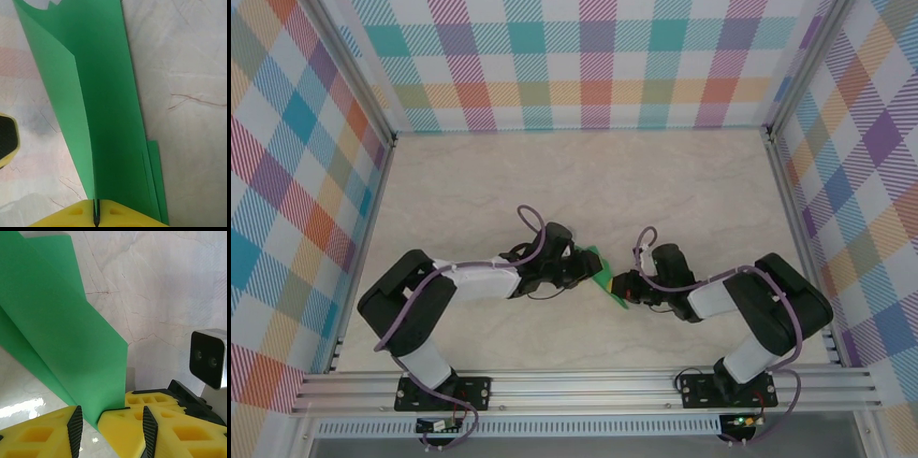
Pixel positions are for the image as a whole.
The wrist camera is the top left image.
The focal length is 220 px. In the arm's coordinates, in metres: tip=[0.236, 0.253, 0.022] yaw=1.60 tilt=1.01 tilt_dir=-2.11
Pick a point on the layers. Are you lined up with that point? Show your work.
Layers: pixel (102, 104)
Spot straight below the gripper: (121, 205)
Gap right in the picture ~ -0.007 m
Gap up in the picture ~ 0.046 m
Picture right, in the arm's axes = (cos(yaw), sin(yaw)) = (cos(1.60), sin(1.60)) = (-0.029, 1.000)
Picture up, in the arm's axes = (-sin(yaw), cos(yaw)) = (-1.000, -0.029)
Move = gap right * picture right + gap up * picture up = -0.007 * (-0.029, 1.000) + 0.046 * (-1.000, -0.029) = (-0.046, -0.008) m
New position = tip + move = (0.236, 0.253) + (-0.046, -0.008) = (0.190, 0.245) m
Distance to move = sqrt((-0.046)**2 + (-0.008)**2) = 0.047 m
Lined up (within 0.02 m)? 0.047 >= 0.02, so no
